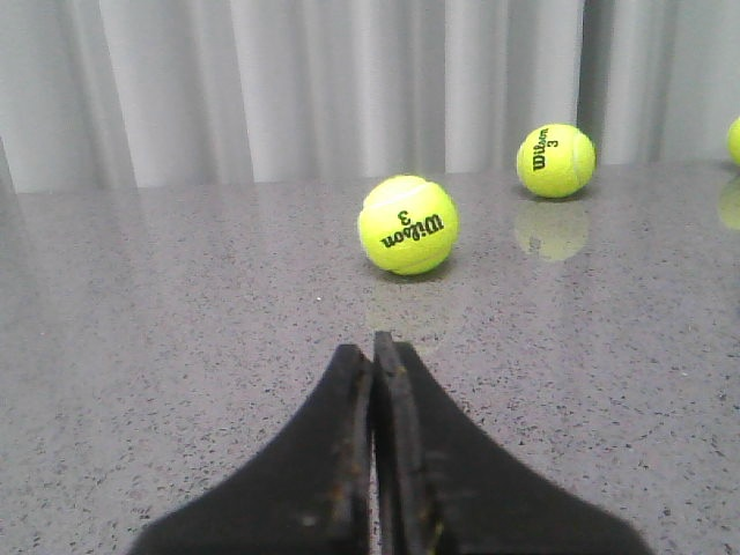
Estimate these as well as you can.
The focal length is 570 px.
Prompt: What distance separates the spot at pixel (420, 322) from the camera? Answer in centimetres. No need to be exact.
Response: About 33 centimetres from the camera.

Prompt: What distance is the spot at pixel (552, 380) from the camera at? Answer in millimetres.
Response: The depth is 270 millimetres.

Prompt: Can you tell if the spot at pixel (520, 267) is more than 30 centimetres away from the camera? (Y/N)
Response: Y

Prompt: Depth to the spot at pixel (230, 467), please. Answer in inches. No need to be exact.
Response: That's 9 inches.

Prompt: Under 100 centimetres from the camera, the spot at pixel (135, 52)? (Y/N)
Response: Y

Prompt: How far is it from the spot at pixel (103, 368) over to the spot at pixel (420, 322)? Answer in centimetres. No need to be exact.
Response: Roughly 18 centimetres.

